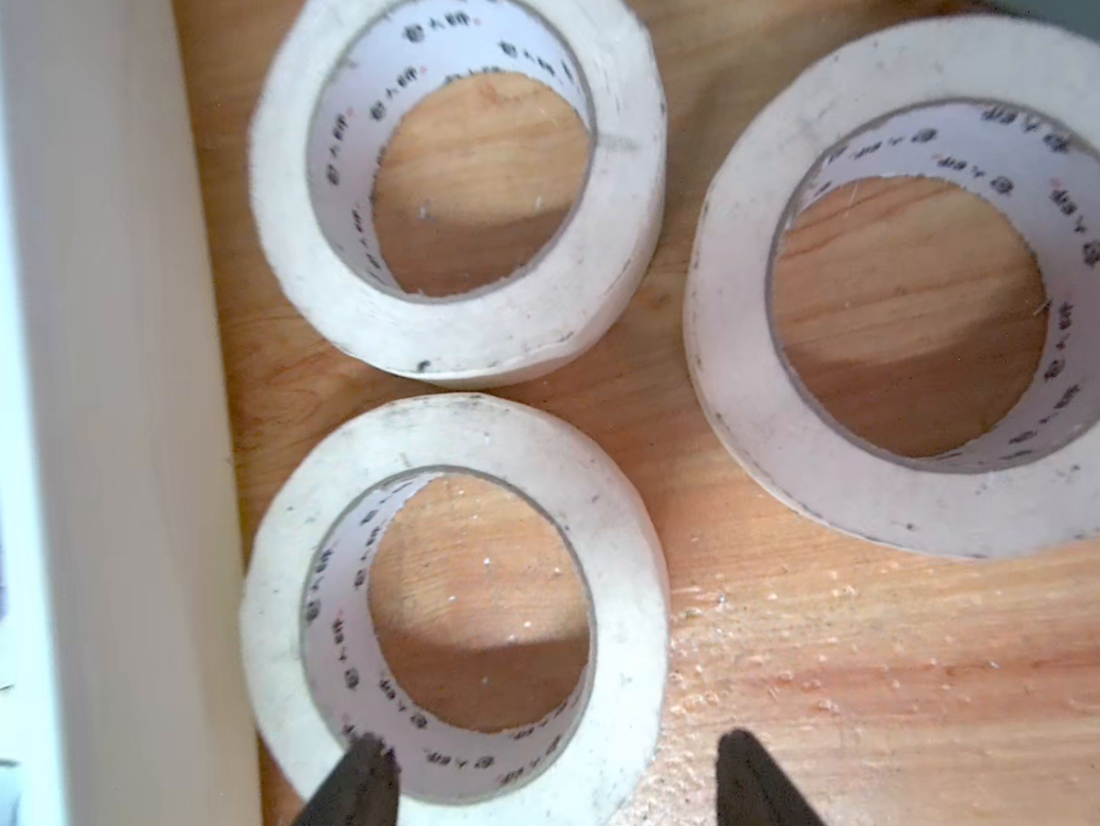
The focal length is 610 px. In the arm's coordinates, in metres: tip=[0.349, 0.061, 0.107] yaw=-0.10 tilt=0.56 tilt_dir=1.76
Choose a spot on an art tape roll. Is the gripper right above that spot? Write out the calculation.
Art tape roll: at (999, 106)
Where the gripper would land: (596, 655)
Gap right in the image ~ 0.093 m
Gap up in the image ~ 0.122 m
Image right, in the arm's axes = (cos(yaw), sin(yaw)) = (cos(-0.10), sin(-0.10)) = (0.995, -0.100)
Image up, in the arm's axes = (-sin(yaw), cos(yaw)) = (0.100, 0.995)
Move = gap right * image right + gap up * image up = 0.093 * (0.995, -0.100) + 0.122 * (0.100, 0.995) = (0.105, 0.112) m
New position = tip + move = (0.349, 0.061) + (0.105, 0.112) = (0.454, 0.173) m
Length of the move = sqrt(0.105**2 + 0.112**2) = 0.154 m
Lined up (within 0.02 m)? 0.154 >= 0.02, so no
